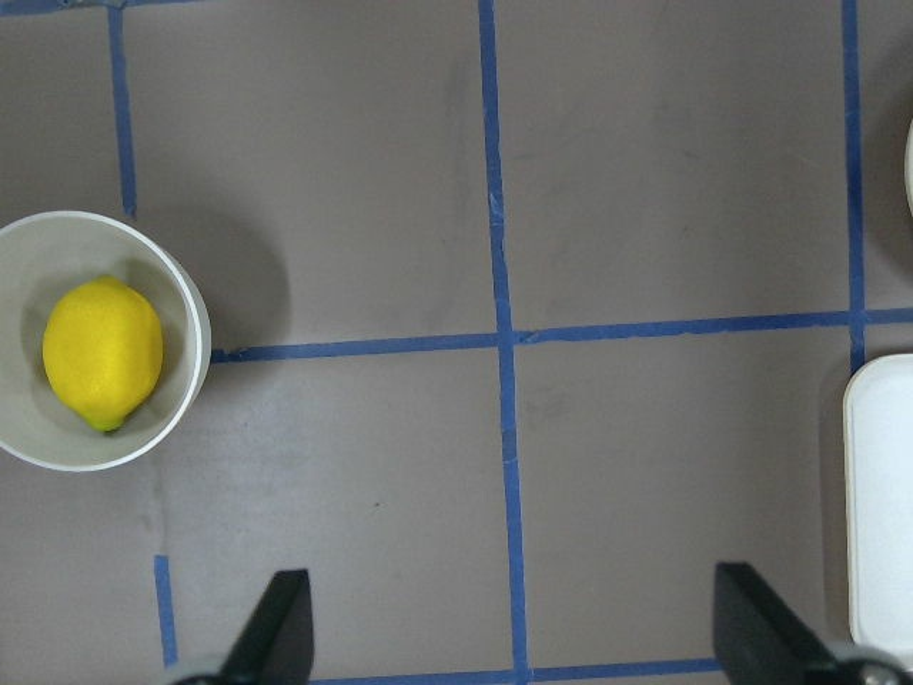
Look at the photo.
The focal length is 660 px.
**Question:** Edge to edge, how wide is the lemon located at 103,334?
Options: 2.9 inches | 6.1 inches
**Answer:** 2.9 inches

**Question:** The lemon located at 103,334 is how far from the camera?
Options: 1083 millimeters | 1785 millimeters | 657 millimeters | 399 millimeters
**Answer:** 399 millimeters

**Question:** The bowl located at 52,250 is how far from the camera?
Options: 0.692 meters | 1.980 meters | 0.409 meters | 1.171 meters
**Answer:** 0.409 meters

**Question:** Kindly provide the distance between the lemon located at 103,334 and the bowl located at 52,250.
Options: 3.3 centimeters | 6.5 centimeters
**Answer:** 6.5 centimeters

